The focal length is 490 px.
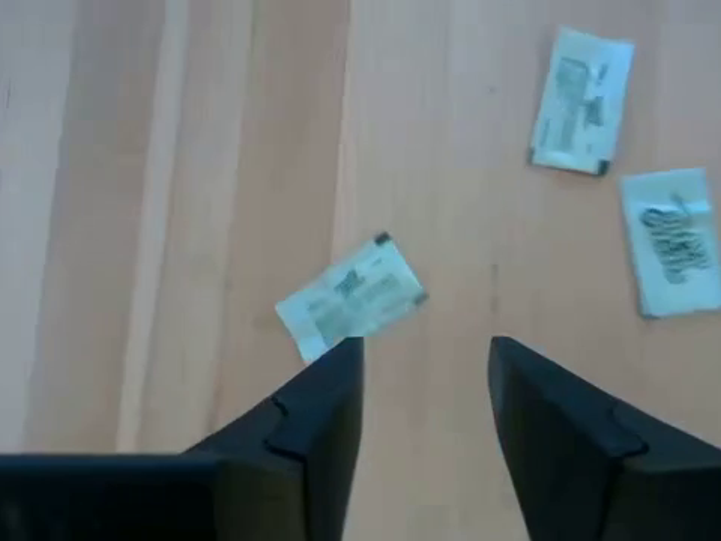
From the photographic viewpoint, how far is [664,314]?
7.80 inches

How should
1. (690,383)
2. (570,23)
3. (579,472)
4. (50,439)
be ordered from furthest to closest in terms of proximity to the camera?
(50,439) → (570,23) → (690,383) → (579,472)

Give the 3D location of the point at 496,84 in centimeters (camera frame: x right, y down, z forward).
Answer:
(6.2, -8.5, 22.0)

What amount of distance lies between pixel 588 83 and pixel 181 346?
222 mm

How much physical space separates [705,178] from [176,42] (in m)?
0.257

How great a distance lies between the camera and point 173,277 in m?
0.238

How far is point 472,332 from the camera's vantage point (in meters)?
0.211

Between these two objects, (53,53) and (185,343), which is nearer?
(185,343)

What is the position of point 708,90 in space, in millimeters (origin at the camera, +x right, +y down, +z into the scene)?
(152, -78, 204)

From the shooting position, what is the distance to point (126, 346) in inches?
9.40

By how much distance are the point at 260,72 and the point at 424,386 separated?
0.169 m

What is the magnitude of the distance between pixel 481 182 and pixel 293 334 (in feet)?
0.358

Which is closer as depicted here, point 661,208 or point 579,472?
point 579,472

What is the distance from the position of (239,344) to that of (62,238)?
0.108 meters

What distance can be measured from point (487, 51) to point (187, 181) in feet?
0.509

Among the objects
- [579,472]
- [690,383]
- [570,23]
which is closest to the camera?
[579,472]

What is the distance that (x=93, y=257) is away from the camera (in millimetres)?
246

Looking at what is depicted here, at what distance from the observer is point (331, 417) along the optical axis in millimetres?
69

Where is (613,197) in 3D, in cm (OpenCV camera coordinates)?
(11.1, -3.2, 20.6)

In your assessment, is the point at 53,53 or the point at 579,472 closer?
the point at 579,472

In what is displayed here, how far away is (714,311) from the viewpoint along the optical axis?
0.640 feet

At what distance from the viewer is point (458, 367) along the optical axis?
21.1cm

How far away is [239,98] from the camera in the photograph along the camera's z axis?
241mm
